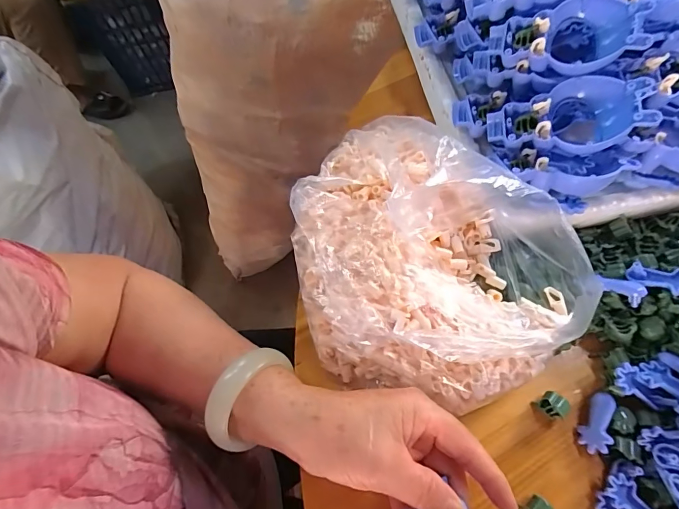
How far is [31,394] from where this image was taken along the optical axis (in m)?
0.204

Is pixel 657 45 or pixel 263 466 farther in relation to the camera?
pixel 263 466

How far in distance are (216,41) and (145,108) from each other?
1.131 meters

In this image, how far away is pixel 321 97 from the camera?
64.4cm

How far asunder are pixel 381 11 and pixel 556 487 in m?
0.597

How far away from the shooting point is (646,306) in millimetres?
283

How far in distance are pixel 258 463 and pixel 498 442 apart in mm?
216

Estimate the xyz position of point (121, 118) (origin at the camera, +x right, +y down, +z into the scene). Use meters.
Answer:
(-0.847, -0.530, 1.522)

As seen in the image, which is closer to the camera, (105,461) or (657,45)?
(105,461)

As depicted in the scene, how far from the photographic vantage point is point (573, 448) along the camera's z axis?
10.60 inches

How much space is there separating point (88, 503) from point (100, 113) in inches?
64.77

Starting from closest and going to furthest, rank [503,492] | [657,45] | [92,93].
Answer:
[503,492] → [657,45] → [92,93]

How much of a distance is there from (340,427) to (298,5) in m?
0.519

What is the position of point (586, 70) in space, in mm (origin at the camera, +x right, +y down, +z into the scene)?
(177, -132, 281)

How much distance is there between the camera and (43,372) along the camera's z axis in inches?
8.29

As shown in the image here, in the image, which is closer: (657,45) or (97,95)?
(657,45)

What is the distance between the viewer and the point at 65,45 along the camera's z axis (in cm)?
125.1

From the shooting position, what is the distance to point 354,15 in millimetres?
544

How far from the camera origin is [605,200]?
299 millimetres

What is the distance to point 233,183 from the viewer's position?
910 mm

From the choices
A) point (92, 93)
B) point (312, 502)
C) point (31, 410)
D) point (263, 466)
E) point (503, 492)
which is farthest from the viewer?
point (92, 93)

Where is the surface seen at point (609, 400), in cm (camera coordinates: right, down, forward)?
(18.4, 10.0, 26.8)

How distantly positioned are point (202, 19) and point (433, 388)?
61.0 centimetres
